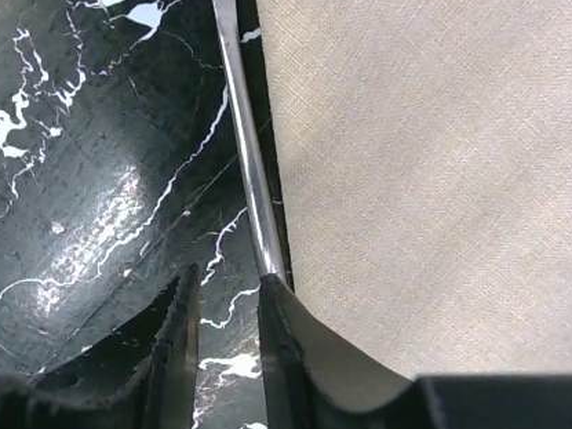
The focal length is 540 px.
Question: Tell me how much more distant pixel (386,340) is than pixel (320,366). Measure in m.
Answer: 0.118

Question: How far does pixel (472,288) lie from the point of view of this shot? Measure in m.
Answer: 0.200

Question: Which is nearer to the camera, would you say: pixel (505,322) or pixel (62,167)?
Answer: pixel (62,167)

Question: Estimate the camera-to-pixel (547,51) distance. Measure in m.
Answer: 0.176

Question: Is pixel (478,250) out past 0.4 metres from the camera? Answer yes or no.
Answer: No

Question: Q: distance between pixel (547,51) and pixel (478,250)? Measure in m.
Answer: 0.068

